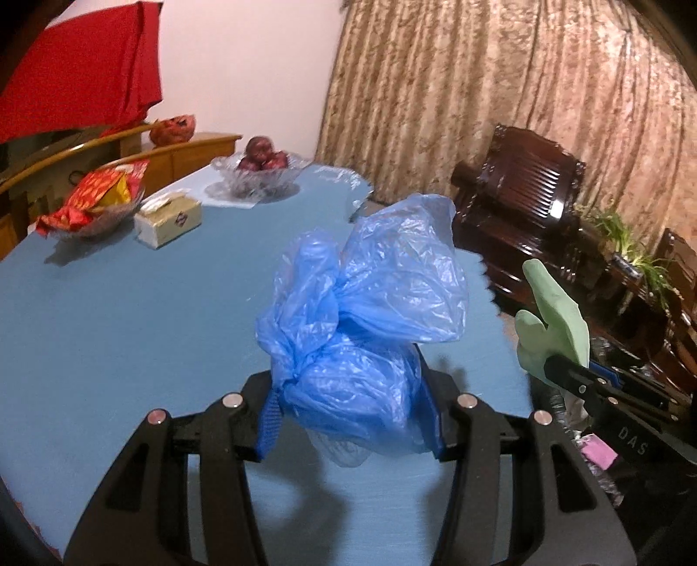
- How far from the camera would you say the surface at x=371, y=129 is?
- 2.031 m
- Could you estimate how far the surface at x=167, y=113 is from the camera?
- 1.040 m
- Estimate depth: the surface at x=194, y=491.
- 0.136 m
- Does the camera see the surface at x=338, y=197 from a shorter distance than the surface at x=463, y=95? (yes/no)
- yes
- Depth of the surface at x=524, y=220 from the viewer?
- 1.454 m
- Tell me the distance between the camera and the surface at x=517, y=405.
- 0.249 m
